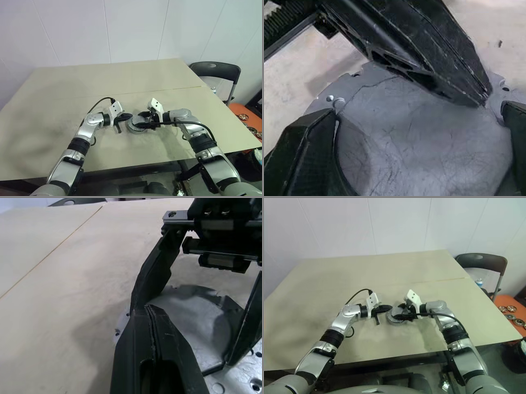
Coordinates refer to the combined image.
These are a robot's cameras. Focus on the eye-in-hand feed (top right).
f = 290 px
1. Kindly provide the distance between the surface at (440, 60) and the surface at (278, 77). Report lengths in cm.
12.6 cm
2. Kindly provide the distance between the lid at (418, 158) and the surface at (503, 140). Report lengths in cm.
2.9 cm
3. Kindly provide the distance between the surface at (439, 98) and the surface at (505, 100). Report lengths in cm.
2.4 cm
4. Kindly provide the distance between the surface at (470, 80) and the surface at (435, 61). Report lengths in cm.
1.5 cm
5. Work out how far the lid at (418, 158) is from the camera's viewpoint. Report lengths in cm.
9.4 cm
6. What depth does the camera see the surface at (440, 60) at (cm)?
9.2 cm
7. What's the camera's distance to the surface at (435, 61) (cm)?
9.1 cm
8. How far back is the surface at (278, 77) relative to the surface at (503, 140), as seen by the camera (cm)?
8.6 cm
